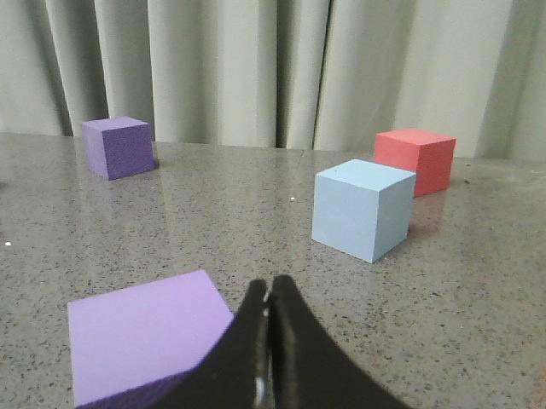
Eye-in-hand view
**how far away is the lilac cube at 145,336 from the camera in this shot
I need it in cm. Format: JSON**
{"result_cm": 16}

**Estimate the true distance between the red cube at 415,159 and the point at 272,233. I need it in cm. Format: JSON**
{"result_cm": 18}

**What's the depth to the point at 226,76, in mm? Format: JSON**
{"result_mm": 635}

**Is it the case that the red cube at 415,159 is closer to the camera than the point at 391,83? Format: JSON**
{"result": true}

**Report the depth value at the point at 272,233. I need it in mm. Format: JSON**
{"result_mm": 376}

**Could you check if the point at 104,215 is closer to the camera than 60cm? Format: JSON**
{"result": true}

